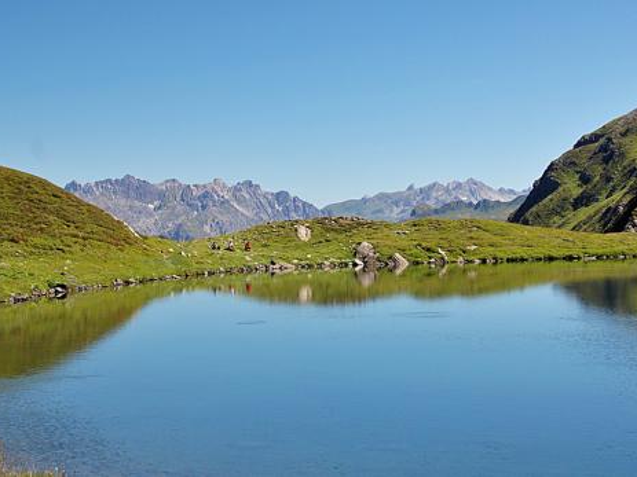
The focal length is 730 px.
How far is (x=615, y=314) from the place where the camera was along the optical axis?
220 feet

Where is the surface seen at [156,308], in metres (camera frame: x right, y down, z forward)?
(-17.77, 7.70, 80.28)

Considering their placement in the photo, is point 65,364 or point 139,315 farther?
point 139,315

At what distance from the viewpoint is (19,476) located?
73.0 feet

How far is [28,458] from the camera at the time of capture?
28.2 m

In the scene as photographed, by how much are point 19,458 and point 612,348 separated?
38.8 metres

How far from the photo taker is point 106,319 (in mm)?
69923

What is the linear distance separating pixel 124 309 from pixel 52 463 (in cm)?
5113

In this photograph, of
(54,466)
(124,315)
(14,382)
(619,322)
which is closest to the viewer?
(54,466)

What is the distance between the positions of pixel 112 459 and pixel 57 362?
74.2 feet

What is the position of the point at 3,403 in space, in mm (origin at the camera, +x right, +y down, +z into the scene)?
(-15880, 8335, 37241)

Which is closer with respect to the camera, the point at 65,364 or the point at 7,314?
the point at 65,364

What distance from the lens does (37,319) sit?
2688 inches

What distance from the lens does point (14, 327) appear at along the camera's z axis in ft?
207

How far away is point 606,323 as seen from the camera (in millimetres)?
61652

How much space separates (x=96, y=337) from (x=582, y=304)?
48813 mm

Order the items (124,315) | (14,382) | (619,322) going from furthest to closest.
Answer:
(124,315) → (619,322) → (14,382)

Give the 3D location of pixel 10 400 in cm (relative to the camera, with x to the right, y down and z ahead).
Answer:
(-1579, 833, 3783)

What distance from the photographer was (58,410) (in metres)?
36.1

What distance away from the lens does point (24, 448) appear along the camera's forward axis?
29.6 meters

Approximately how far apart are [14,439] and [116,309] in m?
46.9

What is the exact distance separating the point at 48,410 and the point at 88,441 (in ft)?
20.3

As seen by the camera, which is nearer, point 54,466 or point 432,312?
point 54,466
